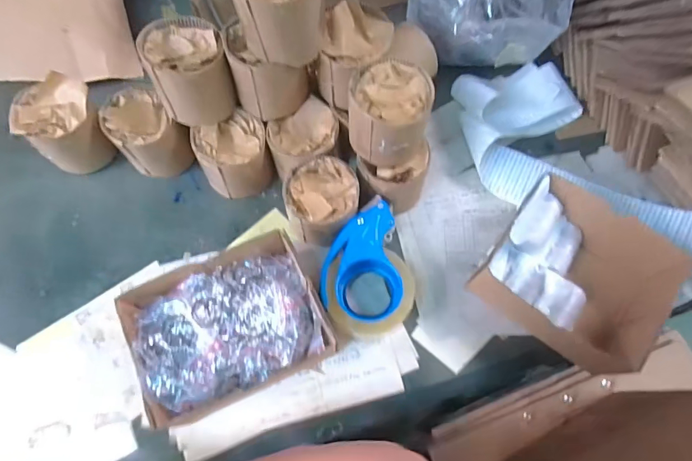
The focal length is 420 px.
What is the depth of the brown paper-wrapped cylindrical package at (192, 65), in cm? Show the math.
Opposite edges: (172, 17), (201, 126)
Physical size ≈ 13.6 cm
Size in pixels = √((201 - 172)² + (126 - 17)²) = 113 px
Distance from the camera = focal length × physical size / size in pixels = 420 × 13.6 / 113 = 50.5 cm
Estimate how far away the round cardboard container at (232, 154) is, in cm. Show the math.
Opposite edges: (221, 121), (252, 196)
Physical size ≈ 10.8 cm
Size in pixels = √((252 - 221)² + (196 - 121)²) = 81 px
Distance from the camera = focal length × physical size / size in pixels = 420 × 10.8 / 81 = 56.0 cm
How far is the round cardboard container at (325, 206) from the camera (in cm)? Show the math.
Opposite edges: (321, 155), (321, 246)
Physical size ≈ 11.7 cm
Size in pixels = 246 - 155 = 91 px
Distance from the camera = focal length × physical size / size in pixels = 420 × 11.7 / 91 = 54.0 cm
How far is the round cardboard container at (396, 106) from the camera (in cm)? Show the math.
Opposite edges: (389, 58), (389, 167)
Physical size ≈ 13.0 cm
Size in pixels = 167 - 58 = 109 px
Distance from the camera = focal length × physical size / size in pixels = 420 × 13.0 / 109 = 50.1 cm
